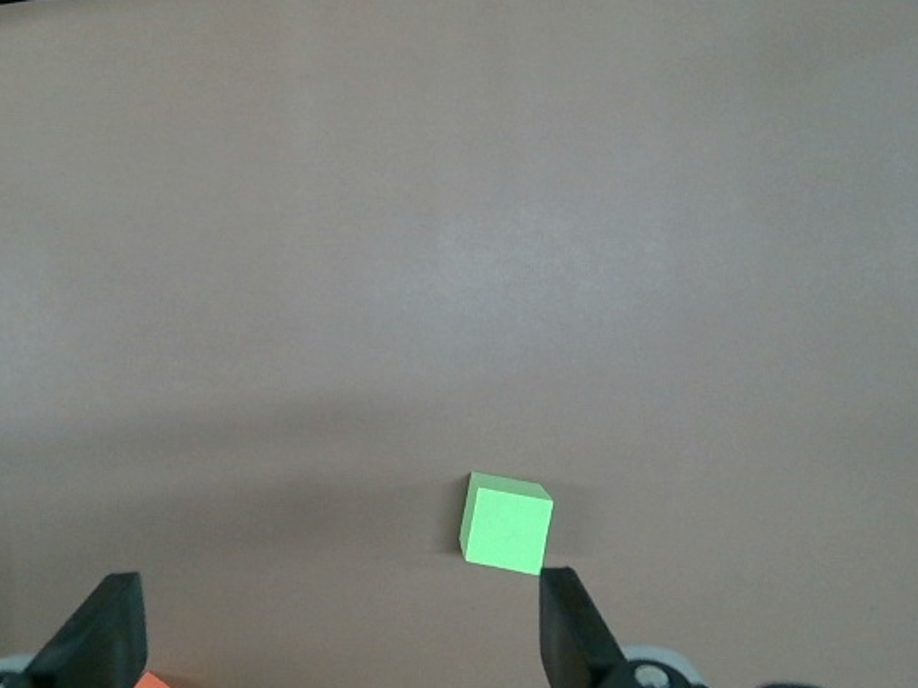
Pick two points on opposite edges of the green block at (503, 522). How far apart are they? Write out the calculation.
Real span ≈ 6.5 cm
Endpoints: (464, 515), (546, 531)
Apparent span = sqrt((546 - 464)^2 + (531 - 515)^2) = 84 px
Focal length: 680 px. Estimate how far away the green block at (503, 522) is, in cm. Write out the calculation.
Distance = focal length * real span / apparent span = 680 * 6.5 / 84 = 52.6 cm
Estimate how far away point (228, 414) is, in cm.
59.0
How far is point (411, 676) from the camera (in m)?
0.587
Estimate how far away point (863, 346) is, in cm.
57.2
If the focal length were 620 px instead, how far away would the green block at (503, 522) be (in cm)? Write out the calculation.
Distance = focal length * real span / apparent span = 620 * 6.5 / 84 = 48.0 cm
